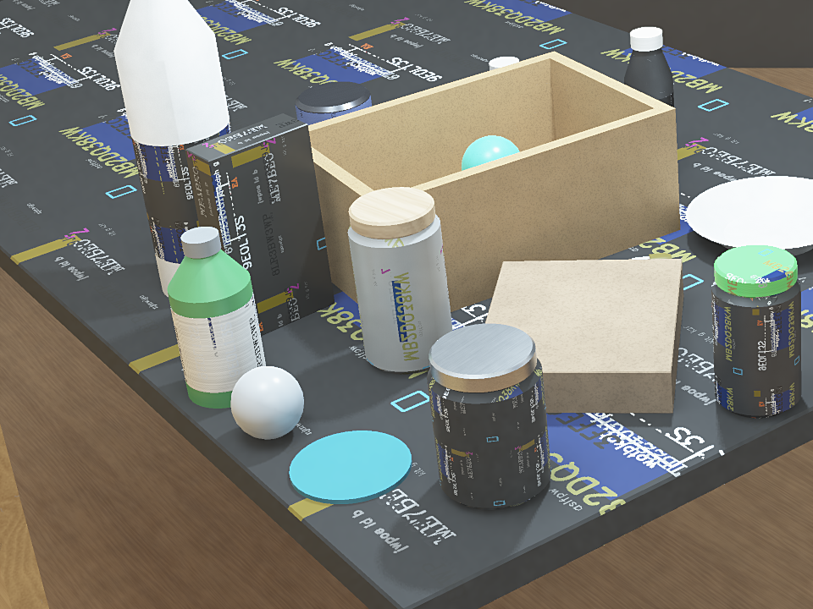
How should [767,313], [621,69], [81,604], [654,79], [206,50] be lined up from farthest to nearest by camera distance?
1. [81,604]
2. [621,69]
3. [654,79]
4. [206,50]
5. [767,313]

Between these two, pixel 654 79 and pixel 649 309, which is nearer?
pixel 649 309

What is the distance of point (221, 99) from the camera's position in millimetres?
1504

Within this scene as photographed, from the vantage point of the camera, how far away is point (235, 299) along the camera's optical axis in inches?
53.44

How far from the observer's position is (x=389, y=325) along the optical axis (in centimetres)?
138.3

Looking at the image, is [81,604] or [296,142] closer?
[296,142]

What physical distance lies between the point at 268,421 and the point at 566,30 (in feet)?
3.045

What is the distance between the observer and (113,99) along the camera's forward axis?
2.054 m

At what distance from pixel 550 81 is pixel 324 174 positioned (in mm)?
299

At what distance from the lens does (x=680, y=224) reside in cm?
159.3

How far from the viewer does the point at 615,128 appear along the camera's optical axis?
4.932 feet

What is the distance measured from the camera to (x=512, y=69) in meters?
1.656

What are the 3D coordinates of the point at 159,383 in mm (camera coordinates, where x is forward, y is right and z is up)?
(1442, -206, -66)

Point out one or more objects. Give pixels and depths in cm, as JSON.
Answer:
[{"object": "box", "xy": [267, 215], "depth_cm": 145.6}, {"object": "coaster", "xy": [351, 467], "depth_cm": 129.0}]

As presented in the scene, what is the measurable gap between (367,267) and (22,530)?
1.578 ft

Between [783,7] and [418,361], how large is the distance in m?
2.511

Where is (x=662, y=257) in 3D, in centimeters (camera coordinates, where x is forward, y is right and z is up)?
(151.1, 22.4, 4.1)

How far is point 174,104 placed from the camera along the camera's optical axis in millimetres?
1472
